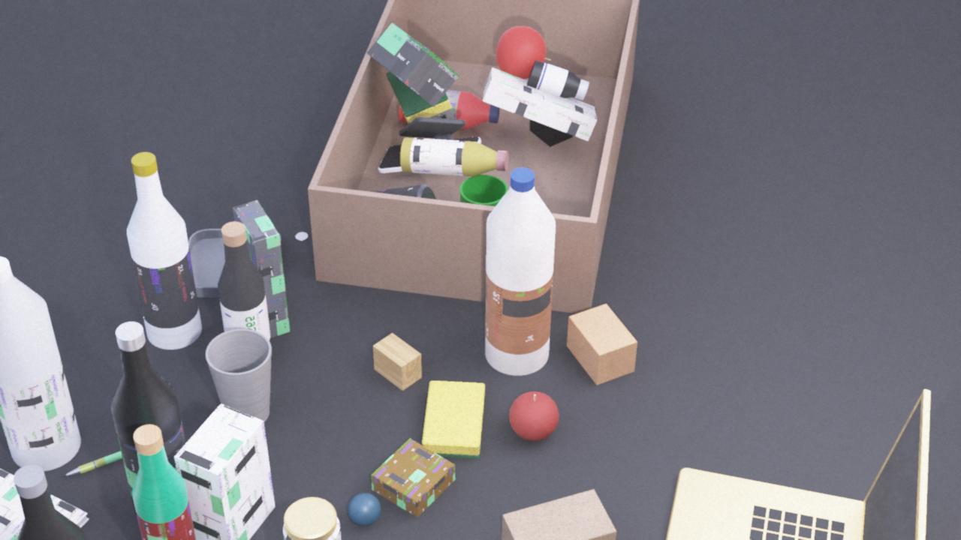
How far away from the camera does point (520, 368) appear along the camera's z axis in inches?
79.57

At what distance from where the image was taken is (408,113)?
2299 millimetres

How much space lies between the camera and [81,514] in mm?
1832

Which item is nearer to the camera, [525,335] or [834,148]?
[525,335]

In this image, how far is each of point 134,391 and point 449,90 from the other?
0.919m

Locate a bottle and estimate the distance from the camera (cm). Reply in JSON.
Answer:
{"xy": [161, 262], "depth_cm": 195.9}

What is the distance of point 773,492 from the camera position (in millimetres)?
1864

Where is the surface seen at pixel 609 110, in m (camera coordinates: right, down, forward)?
(0.214, -0.266, 2.486)

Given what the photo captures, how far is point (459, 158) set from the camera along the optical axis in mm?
2174

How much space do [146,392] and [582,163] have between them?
923 millimetres

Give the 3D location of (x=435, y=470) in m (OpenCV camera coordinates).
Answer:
(-0.057, 0.250, 1.863)

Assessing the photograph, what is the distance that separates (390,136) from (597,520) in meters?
0.879

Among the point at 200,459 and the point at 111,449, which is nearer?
the point at 200,459

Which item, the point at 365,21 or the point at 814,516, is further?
the point at 365,21

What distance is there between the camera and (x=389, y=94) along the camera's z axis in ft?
8.127

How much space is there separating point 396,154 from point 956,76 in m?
0.986

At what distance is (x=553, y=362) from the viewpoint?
2.049m

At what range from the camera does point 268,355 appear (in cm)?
189.5
